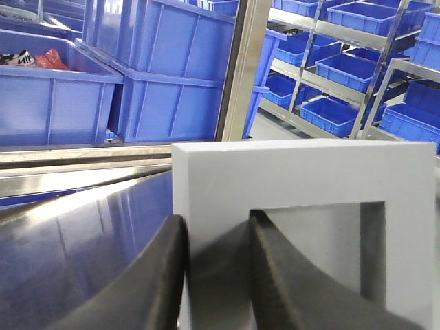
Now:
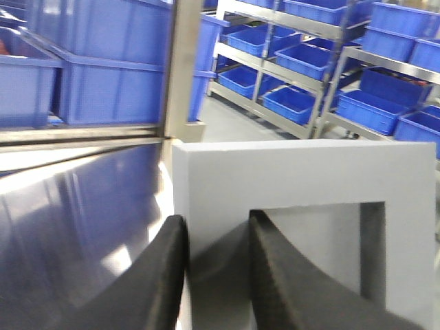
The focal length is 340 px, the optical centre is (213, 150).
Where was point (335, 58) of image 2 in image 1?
[380, 69]
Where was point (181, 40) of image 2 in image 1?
[244, 56]
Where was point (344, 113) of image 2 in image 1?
[388, 127]
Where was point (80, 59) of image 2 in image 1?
[141, 75]
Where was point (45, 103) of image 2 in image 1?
[103, 120]
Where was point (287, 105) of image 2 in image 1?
[325, 117]
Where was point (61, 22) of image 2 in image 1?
[121, 35]
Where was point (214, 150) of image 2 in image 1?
moved
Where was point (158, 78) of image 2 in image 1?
[214, 94]
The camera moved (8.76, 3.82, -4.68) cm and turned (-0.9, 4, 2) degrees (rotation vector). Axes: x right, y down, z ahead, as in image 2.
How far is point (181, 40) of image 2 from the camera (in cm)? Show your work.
In image 1: (244, 56)
Lens distortion: small
Without the rotation = (244, 56) rotated by (0.9, -4, -2) degrees = (217, 50)
Shift in x = 217 - 181 = 36 px
Pixels from centre = 217 - 213 = 4 px
Depth = (focal length · move right - pixels from centre · move ahead) / shift = (340 · 8.76 - 4 · (-4.68)) / 36 = (2978.4 - (-18.72)) / 36 = 2997.12 / 36 = 83.3 cm
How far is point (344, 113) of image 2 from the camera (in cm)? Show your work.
In image 1: (388, 127)
Lens distortion: small
Without the rotation = (388, 127) rotated by (0.9, -4, -2) degrees = (358, 117)
Shift in x = 358 - 344 = 14 px
Pixels from centre = 358 - 213 = 145 px
Depth = (focal length · move right - pixels from centre · move ahead) / shift = (340 · 8.76 - 145 · (-4.68)) / 14 = (2978.4 - (-678.6)) / 14 = 3657 / 14 = 261.2 cm
